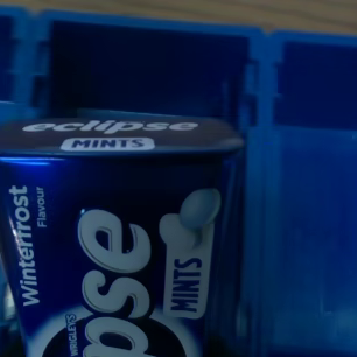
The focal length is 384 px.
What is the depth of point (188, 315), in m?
0.063
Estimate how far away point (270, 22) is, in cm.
25.9
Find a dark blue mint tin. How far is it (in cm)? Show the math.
Location: (112, 258)
Edges: (6, 268), (221, 268)
Span in pixels = 221 − 6 = 215 px
True span ≈ 3.4 cm
Depth = focal length × true span / span in pixels = 384 × 3.4 / 215 = 6.1 cm
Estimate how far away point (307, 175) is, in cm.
23.4
